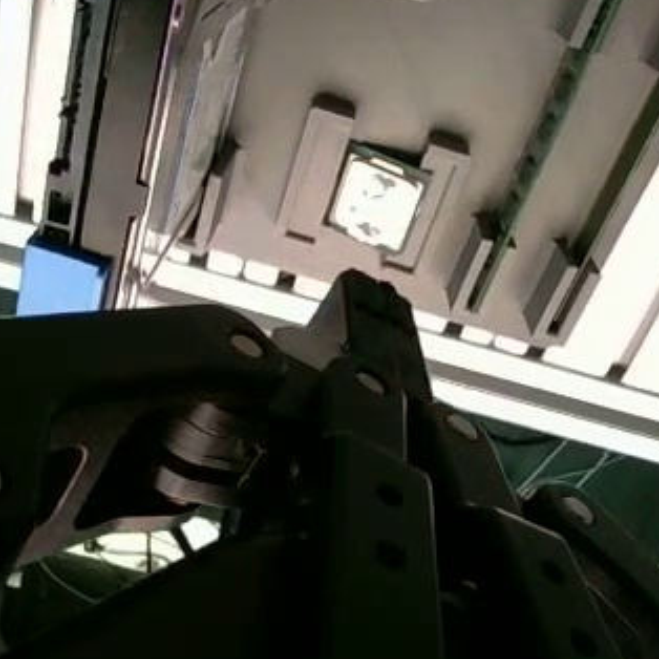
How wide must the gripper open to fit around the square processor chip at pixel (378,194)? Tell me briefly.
Probably around 3.3 centimetres.
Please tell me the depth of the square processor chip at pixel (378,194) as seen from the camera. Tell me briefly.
Maybe 33.2 centimetres.
